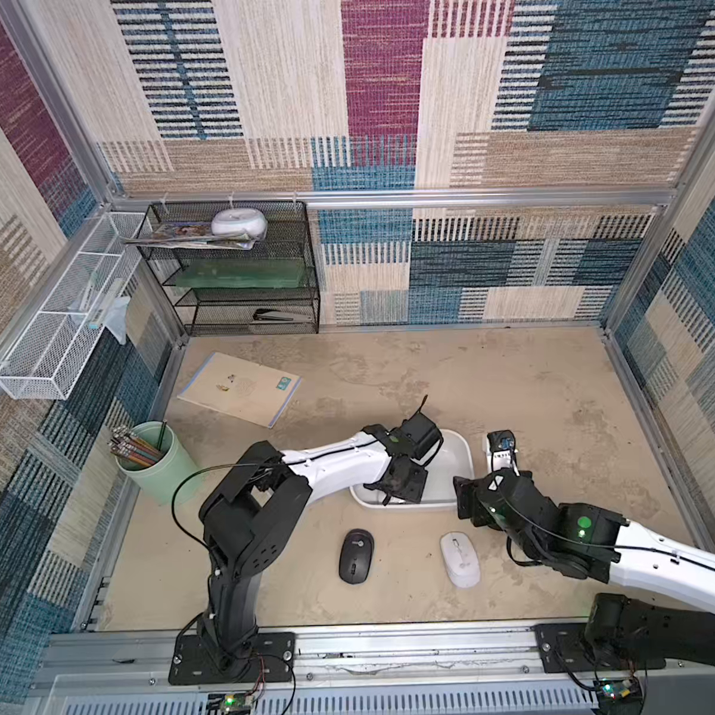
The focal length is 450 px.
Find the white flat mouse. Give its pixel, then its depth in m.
(460, 558), 0.822 m
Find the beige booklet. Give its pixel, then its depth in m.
(241, 388), 1.102 m
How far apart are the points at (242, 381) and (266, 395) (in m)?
0.076
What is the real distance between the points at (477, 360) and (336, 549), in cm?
58.2
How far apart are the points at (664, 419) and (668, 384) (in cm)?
8.5
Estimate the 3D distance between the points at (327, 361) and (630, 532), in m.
0.798
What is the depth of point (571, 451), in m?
0.993
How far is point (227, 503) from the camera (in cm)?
51.4
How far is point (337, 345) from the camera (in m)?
1.193
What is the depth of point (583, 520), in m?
0.553
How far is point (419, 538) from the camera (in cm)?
87.8
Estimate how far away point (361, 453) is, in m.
0.622
